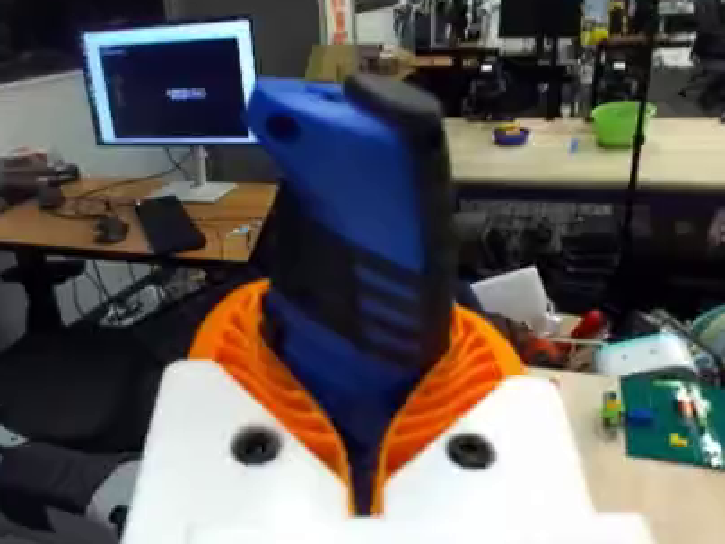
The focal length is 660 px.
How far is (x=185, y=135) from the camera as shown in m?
1.99

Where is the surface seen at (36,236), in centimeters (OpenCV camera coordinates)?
(-90.1, -9.9, 178.6)

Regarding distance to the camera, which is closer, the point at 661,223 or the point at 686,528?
the point at 686,528

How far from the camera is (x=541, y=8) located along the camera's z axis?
210.34 inches

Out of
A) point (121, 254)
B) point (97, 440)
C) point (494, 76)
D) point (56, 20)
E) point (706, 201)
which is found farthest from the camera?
point (494, 76)

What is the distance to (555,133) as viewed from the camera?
2.69m

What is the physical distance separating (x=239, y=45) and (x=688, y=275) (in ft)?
5.36

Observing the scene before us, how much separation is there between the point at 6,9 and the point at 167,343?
2.03 metres

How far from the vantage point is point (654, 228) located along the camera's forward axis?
2659mm

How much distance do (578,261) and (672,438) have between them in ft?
6.73

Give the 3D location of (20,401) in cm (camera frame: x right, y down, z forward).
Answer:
(-83.7, 31.7, 157.9)

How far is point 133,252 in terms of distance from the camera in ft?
5.40

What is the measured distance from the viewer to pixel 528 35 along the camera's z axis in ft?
17.75

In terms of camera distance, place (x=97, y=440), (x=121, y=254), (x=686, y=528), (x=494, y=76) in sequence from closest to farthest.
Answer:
(x=686, y=528) < (x=97, y=440) < (x=121, y=254) < (x=494, y=76)

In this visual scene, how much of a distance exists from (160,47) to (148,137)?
28.0 centimetres

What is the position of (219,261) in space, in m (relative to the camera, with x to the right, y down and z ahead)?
(-0.347, -0.026, 1.585)

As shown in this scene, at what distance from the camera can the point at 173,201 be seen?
193.1 centimetres

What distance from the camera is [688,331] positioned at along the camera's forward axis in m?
1.06

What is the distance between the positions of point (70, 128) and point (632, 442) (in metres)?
2.54

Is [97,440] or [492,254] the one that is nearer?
[97,440]

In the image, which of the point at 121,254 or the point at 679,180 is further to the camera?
the point at 679,180

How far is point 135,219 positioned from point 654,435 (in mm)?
1523

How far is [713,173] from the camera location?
83.25 inches
